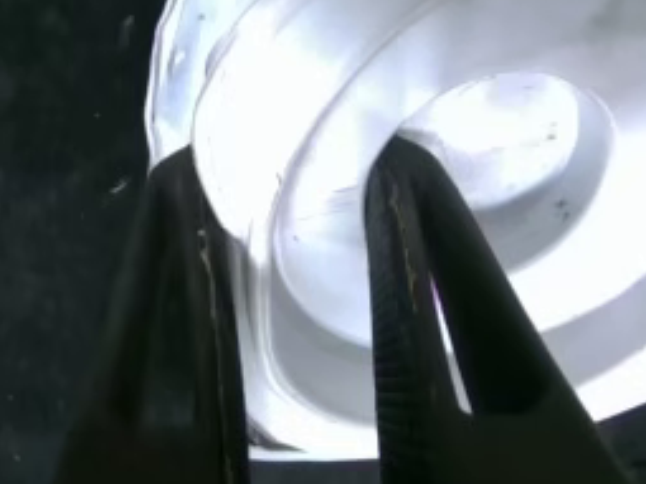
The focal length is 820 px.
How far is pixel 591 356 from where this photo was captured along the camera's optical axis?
0.15 meters

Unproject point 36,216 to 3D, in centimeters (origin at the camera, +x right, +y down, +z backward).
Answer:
(-4.9, -0.4, -13.6)

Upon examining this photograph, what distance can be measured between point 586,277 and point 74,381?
0.318ft

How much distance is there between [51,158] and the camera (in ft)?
0.43

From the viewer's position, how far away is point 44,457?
170 mm

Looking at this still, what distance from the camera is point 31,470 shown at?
0.17 m

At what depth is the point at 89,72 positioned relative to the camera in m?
0.12

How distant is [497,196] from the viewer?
137mm

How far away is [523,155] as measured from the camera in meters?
0.13

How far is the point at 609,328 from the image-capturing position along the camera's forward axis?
0.488 ft

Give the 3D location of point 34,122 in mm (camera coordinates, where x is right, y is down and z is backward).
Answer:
(-46, -19, -125)

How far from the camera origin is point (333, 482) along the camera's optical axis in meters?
0.19

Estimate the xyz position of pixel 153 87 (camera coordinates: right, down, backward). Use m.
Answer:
(-0.027, -0.024, -0.126)
